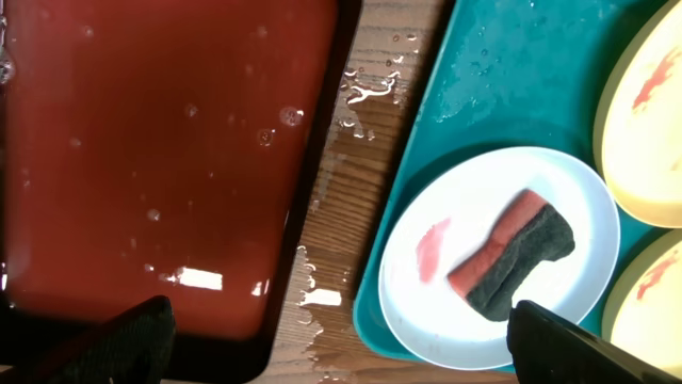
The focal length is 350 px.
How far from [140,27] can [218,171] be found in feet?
0.296

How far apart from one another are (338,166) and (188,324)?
0.530 ft

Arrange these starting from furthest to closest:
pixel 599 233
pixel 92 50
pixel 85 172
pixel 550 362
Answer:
pixel 599 233, pixel 85 172, pixel 92 50, pixel 550 362

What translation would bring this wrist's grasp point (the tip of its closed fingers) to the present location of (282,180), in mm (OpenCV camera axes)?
(-38, -42, 134)

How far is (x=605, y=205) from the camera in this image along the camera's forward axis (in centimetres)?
25.5

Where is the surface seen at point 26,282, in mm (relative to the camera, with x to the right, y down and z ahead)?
(-207, 58, 225)

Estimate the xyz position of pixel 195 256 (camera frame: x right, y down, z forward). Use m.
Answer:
(-0.101, 0.044, 0.238)

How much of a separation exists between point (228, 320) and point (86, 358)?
20.9cm

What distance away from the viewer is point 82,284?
0.232 metres

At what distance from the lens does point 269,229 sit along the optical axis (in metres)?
0.239

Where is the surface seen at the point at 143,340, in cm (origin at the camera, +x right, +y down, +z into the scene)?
(-4.7, 3.5, 8.1)

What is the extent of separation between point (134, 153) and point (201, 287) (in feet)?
0.335

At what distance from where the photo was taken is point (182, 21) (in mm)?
191

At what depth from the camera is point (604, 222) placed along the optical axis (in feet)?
0.861

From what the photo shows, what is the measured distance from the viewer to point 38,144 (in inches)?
7.91

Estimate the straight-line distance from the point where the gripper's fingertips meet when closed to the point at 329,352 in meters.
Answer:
0.215

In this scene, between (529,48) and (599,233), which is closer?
(529,48)

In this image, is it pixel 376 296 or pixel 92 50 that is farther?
pixel 376 296

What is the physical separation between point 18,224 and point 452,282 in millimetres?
295

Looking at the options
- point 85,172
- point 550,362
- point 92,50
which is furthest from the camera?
point 85,172

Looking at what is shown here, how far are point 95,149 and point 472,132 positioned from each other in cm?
24.0

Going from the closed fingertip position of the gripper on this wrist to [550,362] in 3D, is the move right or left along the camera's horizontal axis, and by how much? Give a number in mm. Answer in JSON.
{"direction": "right", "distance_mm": 49}

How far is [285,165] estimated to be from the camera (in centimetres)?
22.6

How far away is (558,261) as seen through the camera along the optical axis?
0.280m

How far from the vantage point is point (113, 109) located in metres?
0.201

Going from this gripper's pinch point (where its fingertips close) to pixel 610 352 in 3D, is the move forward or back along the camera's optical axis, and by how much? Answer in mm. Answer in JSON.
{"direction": "back", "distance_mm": 30}

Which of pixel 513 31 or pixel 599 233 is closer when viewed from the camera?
pixel 513 31
